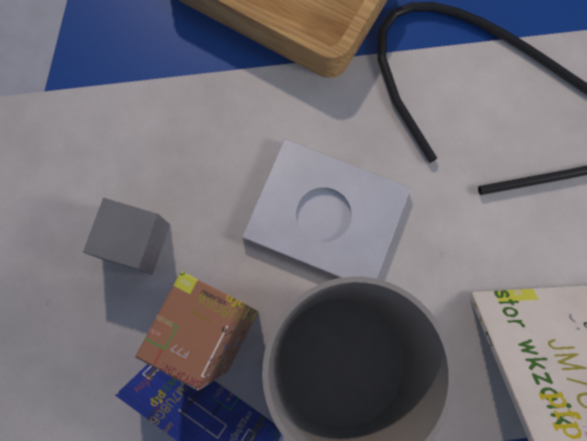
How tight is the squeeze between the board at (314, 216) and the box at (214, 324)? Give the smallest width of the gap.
roughly 3 centimetres
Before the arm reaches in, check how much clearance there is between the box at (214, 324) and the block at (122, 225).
roughly 4 centimetres
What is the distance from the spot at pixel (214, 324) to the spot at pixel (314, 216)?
roughly 13 centimetres
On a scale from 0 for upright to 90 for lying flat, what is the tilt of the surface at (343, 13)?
roughly 90 deg
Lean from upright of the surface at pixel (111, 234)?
roughly 90 deg
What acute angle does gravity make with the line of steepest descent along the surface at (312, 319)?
roughly 90 deg
